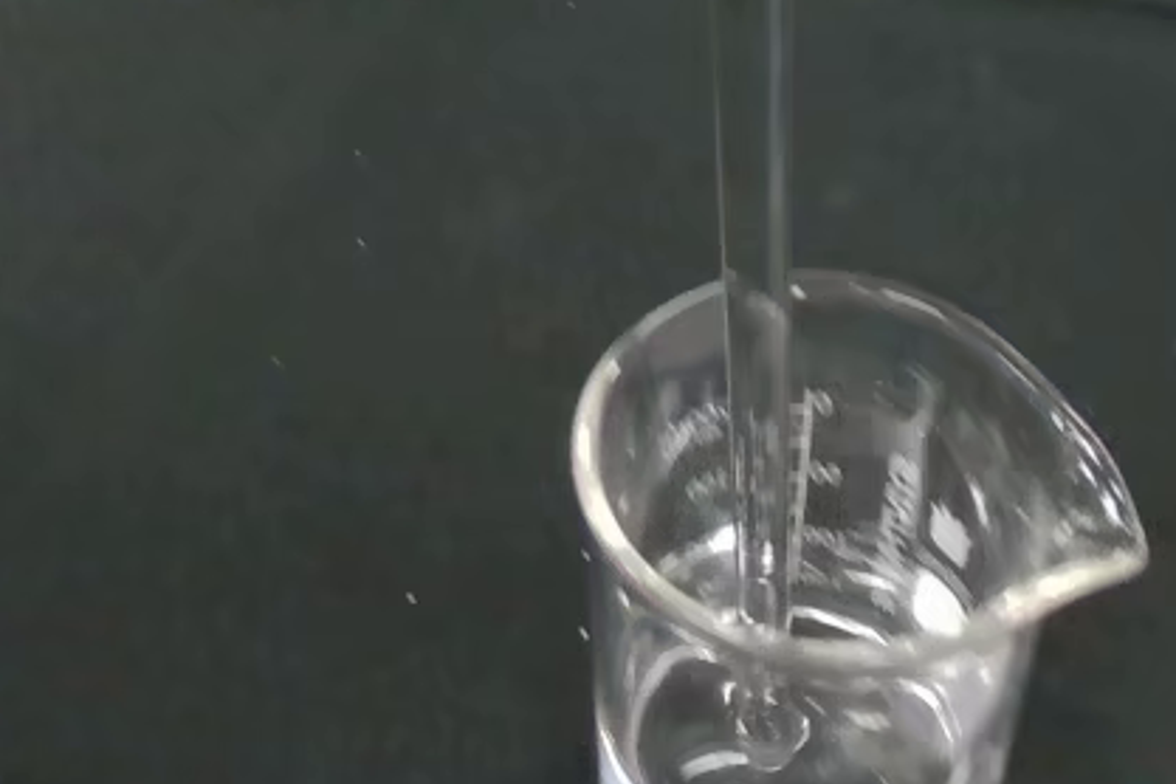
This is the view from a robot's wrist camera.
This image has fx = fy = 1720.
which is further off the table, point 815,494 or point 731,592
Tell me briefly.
Point 815,494 is higher.
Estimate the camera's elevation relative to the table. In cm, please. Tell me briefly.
The camera is at 28.2 cm.
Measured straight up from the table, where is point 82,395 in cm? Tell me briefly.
It's 0.0 cm up.
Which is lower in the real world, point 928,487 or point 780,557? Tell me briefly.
Point 780,557 is lower.
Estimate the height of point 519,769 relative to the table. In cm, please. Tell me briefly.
Its height is 0.0 cm.
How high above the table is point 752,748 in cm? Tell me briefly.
Its height is 6.9 cm.
